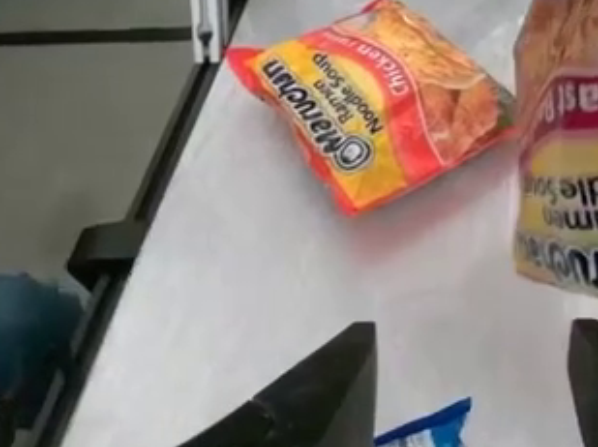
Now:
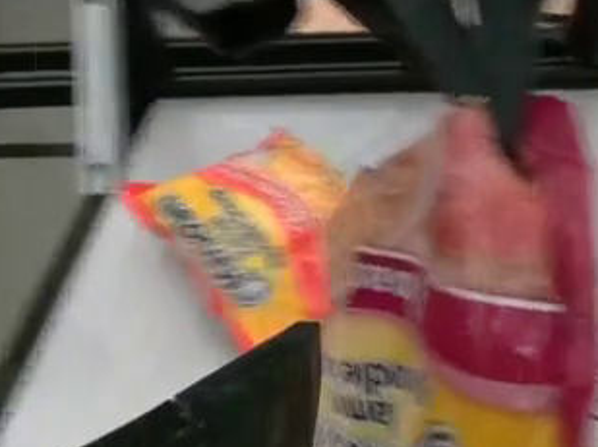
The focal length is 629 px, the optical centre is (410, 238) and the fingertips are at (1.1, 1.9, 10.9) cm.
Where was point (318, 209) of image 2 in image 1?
[417, 73]
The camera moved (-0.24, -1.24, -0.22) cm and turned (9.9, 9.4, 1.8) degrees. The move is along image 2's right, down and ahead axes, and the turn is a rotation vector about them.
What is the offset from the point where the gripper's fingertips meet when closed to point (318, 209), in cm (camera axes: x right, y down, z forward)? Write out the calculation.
In image 1: (417, 73)
Lens distortion: small, but there's too little parallax to triangulate reliably
Depth ≈ 34.4 cm
Right of the camera = (x − centre x) × depth ÷ focal length = (318 − 410) × 34.4 ÷ 629 = -5.0 cm
Down from the camera = (y − centre y) × depth ÷ focal length = (209 − 238) × 34.4 ÷ 629 = -1.6 cm
Offset = (right, down, depth) − fingertips = (-5.0, -1.6, 34.4) − (1.1, 1.9, 10.9) = (-6.1, -3.5, 23.5) cm
Between the fingers? no
